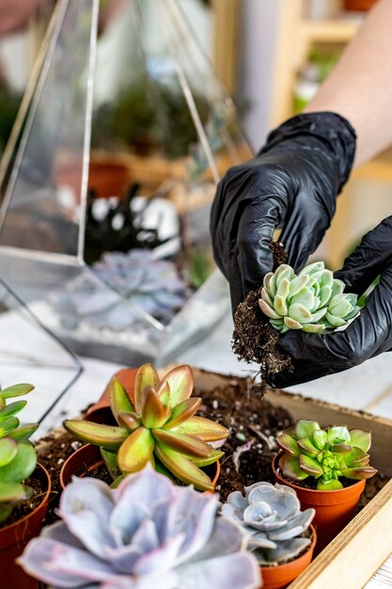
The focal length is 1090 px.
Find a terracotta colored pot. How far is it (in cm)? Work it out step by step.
Location: (96, 461)
Edge pixels: (64, 463), (220, 470)
Size in pixels = sqrt((220 - 64)^2 + (470 - 463)^2) = 156 px
True size ≈ 8.4 cm
Distance from the camera = focal length * true size / size in pixels = 1090 * 8.4 / 156 = 58.7 cm
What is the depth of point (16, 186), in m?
0.92
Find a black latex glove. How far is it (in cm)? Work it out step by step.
Location: (280, 198)
Edge pixels: (226, 276), (338, 116)
Size in pixels = sqrt((338 - 226)^2 + (276 - 116)^2) = 195 px
True size ≈ 12.9 cm
Distance from the camera = focal length * true size / size in pixels = 1090 * 12.9 / 195 = 72.1 cm
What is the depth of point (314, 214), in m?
0.73
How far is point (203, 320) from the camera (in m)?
0.92
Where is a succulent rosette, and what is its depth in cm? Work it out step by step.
Location: (140, 539)
Edge pixels: (33, 539), (253, 556)
Size in pixels = sqrt((253 - 33)^2 + (556 - 539)^2) = 221 px
True size ≈ 9.5 cm
Distance from the camera = focal length * true size / size in pixels = 1090 * 9.5 / 221 = 46.9 cm
